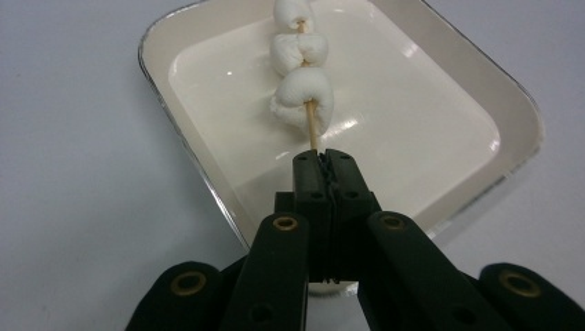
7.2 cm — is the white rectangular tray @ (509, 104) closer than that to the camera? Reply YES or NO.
NO
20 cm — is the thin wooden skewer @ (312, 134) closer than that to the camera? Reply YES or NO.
YES
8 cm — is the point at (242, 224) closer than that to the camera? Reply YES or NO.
NO
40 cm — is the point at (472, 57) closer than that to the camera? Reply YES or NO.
YES
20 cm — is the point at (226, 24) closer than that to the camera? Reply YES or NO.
YES
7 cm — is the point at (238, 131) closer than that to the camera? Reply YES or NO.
NO
